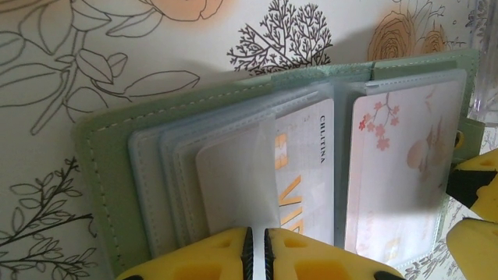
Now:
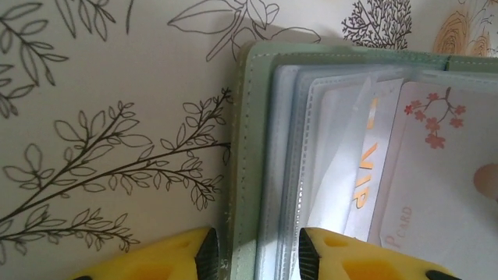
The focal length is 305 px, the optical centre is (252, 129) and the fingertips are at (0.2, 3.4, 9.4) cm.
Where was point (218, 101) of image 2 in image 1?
[63, 173]
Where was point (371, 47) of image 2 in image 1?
[277, 72]
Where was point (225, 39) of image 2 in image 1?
[53, 106]
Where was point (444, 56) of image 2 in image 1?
[368, 64]
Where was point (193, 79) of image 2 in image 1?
[17, 159]
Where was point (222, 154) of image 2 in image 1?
[86, 226]
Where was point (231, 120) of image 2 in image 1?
[88, 190]
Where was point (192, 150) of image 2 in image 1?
[40, 231]
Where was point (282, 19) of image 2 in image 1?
[136, 68]
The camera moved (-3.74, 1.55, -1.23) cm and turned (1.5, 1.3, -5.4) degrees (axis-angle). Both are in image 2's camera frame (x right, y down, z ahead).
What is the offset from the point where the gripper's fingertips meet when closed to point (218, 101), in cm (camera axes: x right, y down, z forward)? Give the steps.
Same point in image 1: (63, 173)
Lens distortion: small
With the camera's turn undone = (63, 173) rotated by (-1.5, -1.3, 5.4) degrees = (49, 163)
Disparity in x = 49 - 218 = -169 px
Pixels from centre = 49 - 252 = -203 px
Depth = (focal length * move right - pixels from centre * move ahead) / disparity = (305 * (-3.74) - (-203) * (-1.23)) / (-169) = (-1140.7 - 249.69) / (-169) = -1390.39 / (-169) = 8.2 cm
Right of the camera = (x - centre x) * depth / focal length = (218 - 252) * 8.2 / 305 = -0.9 cm
Down from the camera = (y - centre y) * depth / focal length = (101 - 129) * 8.2 / 305 = -0.8 cm
Offset = (right, down, depth) - fingertips = (-0.9, -0.8, 8.2) - (0.2, 3.4, 9.4) = (-1.1, -4.2, -1.2) cm
Between the fingers? no
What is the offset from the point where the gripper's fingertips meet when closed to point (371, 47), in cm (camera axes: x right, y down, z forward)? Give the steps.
Same point in image 1: (277, 72)
Lens distortion: small
With the camera's turn undone = (277, 72) rotated by (-1.5, -1.3, 5.4) degrees = (275, 83)
Disparity in x = 275 - 371 = -96 px
Pixels from centre = 275 - 252 = 23 px
Depth = (focal length * move right - pixels from centre * move ahead) / disparity = (305 * (-3.74) - 23 * (-1.23)) / (-96) = (-1140.7 - (-28.29)) / (-96) = -1112.41 / (-96) = 11.6 cm
Right of the camera = (x - centre x) * depth / focal length = (371 - 252) * 11.6 / 305 = 4.5 cm
Down from the camera = (y - centre y) * depth / focal length = (47 - 129) * 11.6 / 305 = -3.1 cm
Offset = (right, down, depth) - fingertips = (4.5, -3.1, 11.6) - (0.2, 3.4, 9.4) = (4.3, -6.5, 2.2) cm
Between the fingers? no
